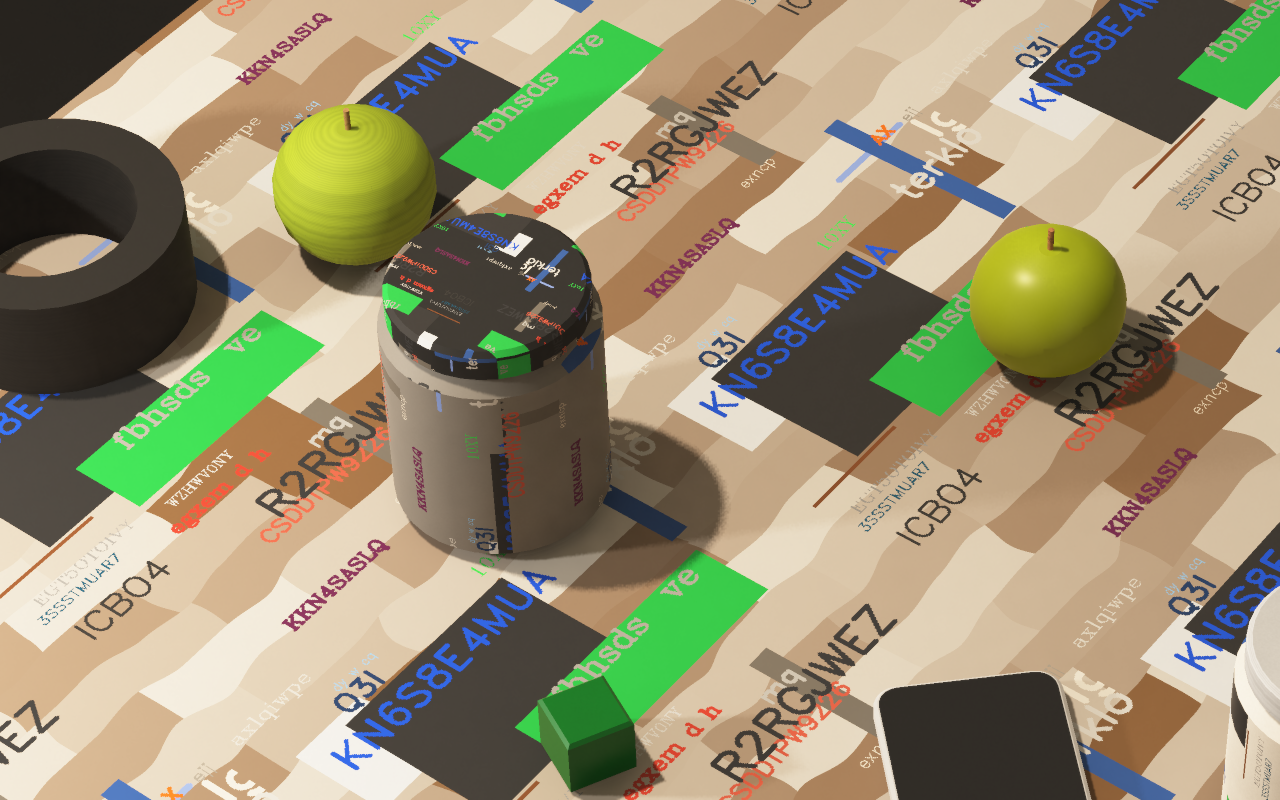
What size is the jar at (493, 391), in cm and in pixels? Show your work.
Actual span ≈ 13.3 cm
Opposite edges: (483, 213), (503, 553)
Apparent span = √((503 − 483)² + (553 − 213)²) = 341 px
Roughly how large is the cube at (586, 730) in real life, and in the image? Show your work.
Actual span ≈ 3.6 cm
Opposite edges: (569, 688), (605, 778)
Apparent span = √((605 − 569)² + (778 − 688)²) = 97 px
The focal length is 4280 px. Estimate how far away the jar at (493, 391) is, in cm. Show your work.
Distance = focal length × actual span / apparent span = 4280 × 13.3 / 341 = 166.9 cm
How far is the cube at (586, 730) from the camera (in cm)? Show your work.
Distance = focal length × actual span / apparent span = 4280 × 3.6 / 97 = 158.8 cm
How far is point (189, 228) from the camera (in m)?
1.80
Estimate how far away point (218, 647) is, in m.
1.64
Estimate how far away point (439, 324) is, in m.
1.60
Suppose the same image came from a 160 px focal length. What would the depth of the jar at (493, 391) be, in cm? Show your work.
Distance = focal length × actual span / apparent span = 160 × 13.3 / 341 = 6.2 cm
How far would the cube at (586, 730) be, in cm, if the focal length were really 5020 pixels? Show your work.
Distance = focal length × actual span / apparent span = 5020 × 3.6 / 97 = 186.3 cm
